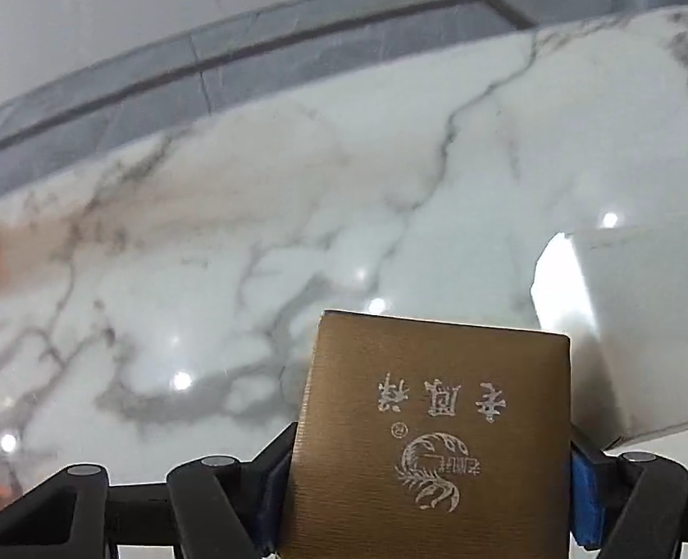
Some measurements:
What's the additional depth of the spot at pixel (571, 65) compared with the spot at pixel (397, 257) (cm)? Return JSON.
Answer:
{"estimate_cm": 11.1}
What's the additional depth of the spot at pixel (26, 225) compared with the spot at pixel (640, 327) (cm)? Return JSON.
Answer:
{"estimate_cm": 28.3}
What's the additional depth of the spot at pixel (369, 236) compared with the spot at pixel (524, 474) (cm)? Return JSON.
Answer:
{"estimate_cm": 24.9}
Please report the distance between the lens and the spot at pixel (98, 38). Measure in cm. Return JSON.
Answer:
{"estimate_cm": 136.1}
How far off is the spot at pixel (98, 38) from the spot at pixel (369, 236) (cm)? Return JSON.
Answer:
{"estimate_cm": 132.3}
Estimate the distance that separates the spot at pixel (26, 225) and the spot at pixel (571, 65). Measure in cm. Return JSON.
Answer:
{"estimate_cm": 44.6}
